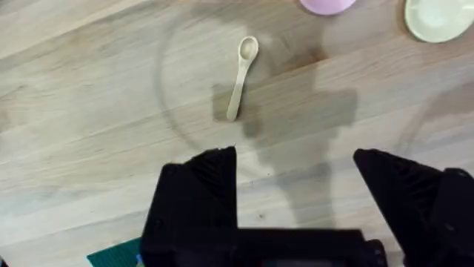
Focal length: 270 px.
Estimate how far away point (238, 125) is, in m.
0.38
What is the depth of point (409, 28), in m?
0.31
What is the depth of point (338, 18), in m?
0.32
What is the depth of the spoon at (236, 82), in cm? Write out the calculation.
Real size ≈ 10.6 cm
Edges: (226, 114), (252, 36)
Size in pixels = sqrt((252 - 226)^2 + (114 - 36)^2) = 82 px
Distance from the camera = focal length * real size / size in pixels = 270 * 10.6 / 82 = 34.9 cm
